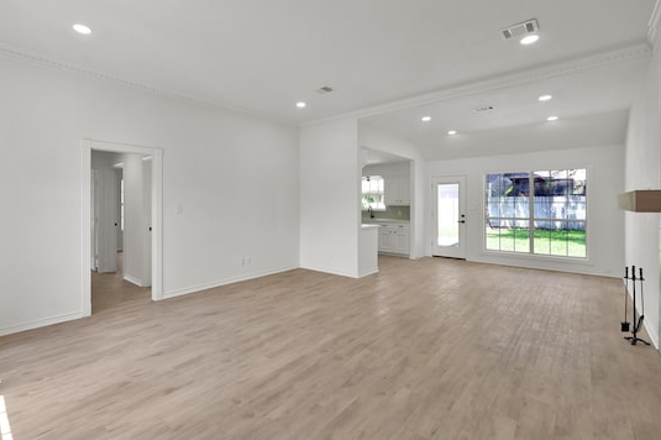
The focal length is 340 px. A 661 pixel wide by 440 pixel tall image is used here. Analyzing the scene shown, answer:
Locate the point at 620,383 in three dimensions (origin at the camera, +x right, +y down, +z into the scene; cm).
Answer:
(217, 122, 272)

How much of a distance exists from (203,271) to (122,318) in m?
1.39

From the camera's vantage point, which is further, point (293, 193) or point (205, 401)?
point (293, 193)

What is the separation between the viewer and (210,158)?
521cm

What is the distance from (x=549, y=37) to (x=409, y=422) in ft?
11.6

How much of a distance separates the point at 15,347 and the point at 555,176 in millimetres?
8764

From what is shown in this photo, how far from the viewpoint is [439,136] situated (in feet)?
23.5

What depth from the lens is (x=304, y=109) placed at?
18.4 feet

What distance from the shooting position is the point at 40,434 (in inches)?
76.3

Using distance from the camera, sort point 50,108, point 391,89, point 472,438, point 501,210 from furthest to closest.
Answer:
point 501,210 → point 391,89 → point 50,108 → point 472,438

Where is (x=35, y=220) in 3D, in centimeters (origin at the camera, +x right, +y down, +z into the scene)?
(-320, 0, 346)

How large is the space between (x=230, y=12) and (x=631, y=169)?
572 centimetres

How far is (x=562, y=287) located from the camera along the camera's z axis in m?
5.67

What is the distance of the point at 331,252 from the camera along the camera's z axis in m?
6.38

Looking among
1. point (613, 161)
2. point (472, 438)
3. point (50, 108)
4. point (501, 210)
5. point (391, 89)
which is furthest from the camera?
point (501, 210)

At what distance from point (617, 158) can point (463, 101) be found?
370 cm

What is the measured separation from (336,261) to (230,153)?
8.88 feet

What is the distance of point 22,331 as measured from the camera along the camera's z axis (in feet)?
11.2

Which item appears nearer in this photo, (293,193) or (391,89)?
(391,89)

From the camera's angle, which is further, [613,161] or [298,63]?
[613,161]

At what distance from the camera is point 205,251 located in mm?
5190

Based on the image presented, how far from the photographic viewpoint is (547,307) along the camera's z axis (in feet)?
15.1

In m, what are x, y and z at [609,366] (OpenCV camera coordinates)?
(2.31, 1.21, 2.99)
